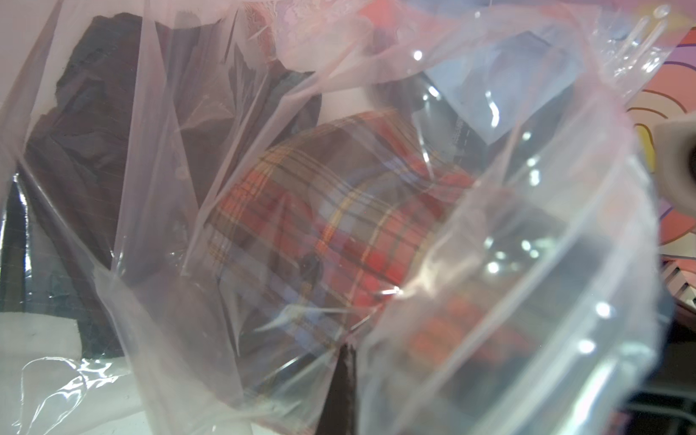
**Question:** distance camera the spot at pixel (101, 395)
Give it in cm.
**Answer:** 22.5 cm.

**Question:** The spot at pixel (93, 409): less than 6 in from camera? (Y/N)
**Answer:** N.

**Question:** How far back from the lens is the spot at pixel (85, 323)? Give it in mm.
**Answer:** 223 mm.

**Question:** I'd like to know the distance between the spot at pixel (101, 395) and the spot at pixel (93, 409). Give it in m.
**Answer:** 0.009 m.

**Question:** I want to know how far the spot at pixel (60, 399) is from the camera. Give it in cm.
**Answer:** 21.7 cm.

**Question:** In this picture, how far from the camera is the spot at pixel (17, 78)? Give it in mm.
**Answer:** 231 mm.

